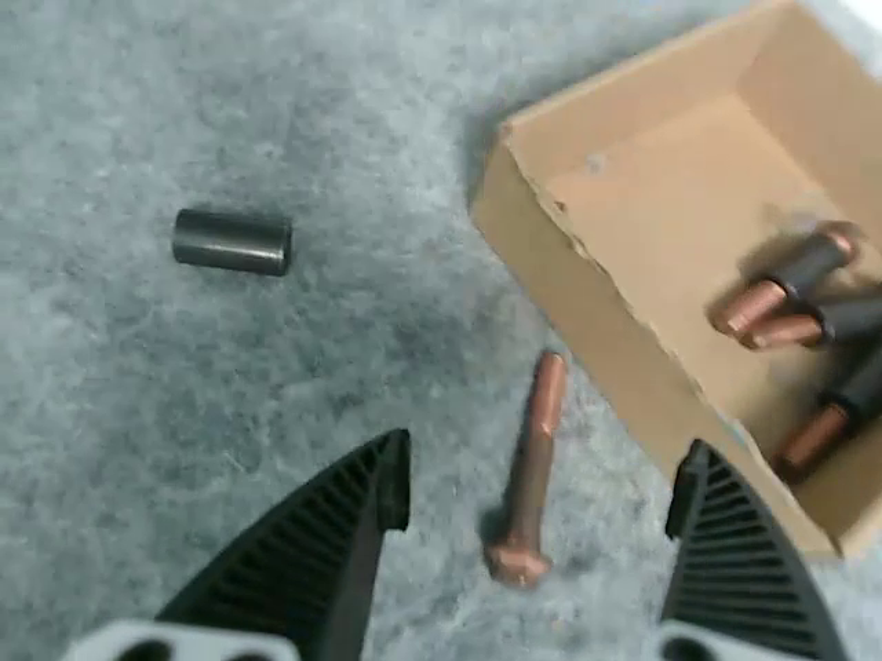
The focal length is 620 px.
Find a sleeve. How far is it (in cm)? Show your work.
Pixel: (233, 241)
Edges: (230, 268), (234, 212)
Size in pixels = sqrt((234 - 230)^2 + (268 - 212)^2) = 56 px
Actual size ≈ 1.9 cm
Depth = focal length * actual size / size in pixels = 620 * 1.9 / 56 = 21.0 cm
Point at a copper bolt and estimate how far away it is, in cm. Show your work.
Pixel: (531, 468)
Edges: (514, 586), (534, 371)
Size in pixels = sqrt((534 - 514)^2 + (586 - 371)^2) = 216 px
Actual size ≈ 7.3 cm
Depth = focal length * actual size / size in pixels = 620 * 7.3 / 216 = 21.0 cm
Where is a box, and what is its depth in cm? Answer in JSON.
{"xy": [660, 205], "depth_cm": 26.9}
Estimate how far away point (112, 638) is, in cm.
7.0
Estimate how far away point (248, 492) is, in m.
0.186
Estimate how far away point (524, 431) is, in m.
0.216
